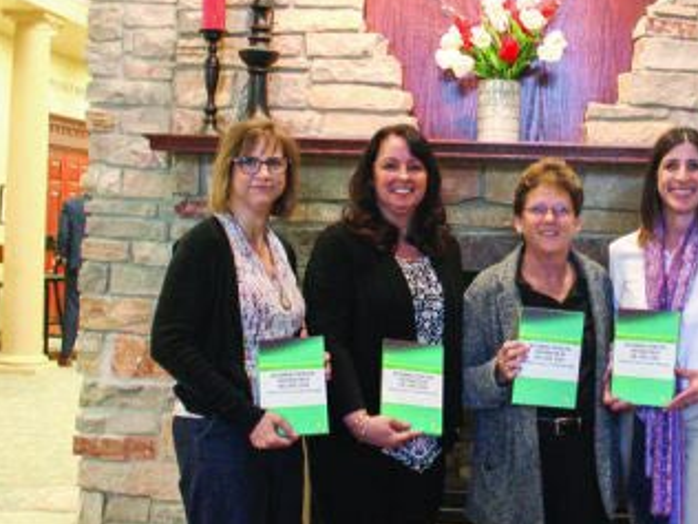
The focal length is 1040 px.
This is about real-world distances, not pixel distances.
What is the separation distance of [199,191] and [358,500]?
1434mm

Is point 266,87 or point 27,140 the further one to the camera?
point 27,140

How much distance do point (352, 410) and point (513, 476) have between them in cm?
40

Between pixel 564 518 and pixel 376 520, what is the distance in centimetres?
42

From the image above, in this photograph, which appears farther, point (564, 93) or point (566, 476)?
point (564, 93)

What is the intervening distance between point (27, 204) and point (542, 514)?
7.27 meters

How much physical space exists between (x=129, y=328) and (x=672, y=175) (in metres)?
1.95

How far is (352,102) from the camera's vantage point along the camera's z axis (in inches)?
136

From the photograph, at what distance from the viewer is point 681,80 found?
3276 mm

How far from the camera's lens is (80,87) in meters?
11.8

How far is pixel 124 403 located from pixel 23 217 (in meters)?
5.62

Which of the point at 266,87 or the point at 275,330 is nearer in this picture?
the point at 275,330

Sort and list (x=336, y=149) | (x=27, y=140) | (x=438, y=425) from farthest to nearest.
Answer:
(x=27, y=140) > (x=336, y=149) > (x=438, y=425)

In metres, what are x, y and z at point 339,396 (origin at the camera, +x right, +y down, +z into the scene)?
(-0.02, 0.30, 2.36)

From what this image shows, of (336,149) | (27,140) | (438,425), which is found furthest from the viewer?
(27,140)

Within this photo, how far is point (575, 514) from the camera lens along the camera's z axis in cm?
234

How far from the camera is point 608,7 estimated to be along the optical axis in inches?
136

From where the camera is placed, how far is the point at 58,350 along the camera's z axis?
983cm

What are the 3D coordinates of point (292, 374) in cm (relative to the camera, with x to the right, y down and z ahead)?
(-12, 24, 226)

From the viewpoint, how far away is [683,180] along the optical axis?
7.77ft

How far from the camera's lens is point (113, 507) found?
358cm

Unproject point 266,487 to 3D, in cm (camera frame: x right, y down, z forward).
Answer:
(-18, 50, 237)

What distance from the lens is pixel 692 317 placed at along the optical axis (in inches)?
92.8
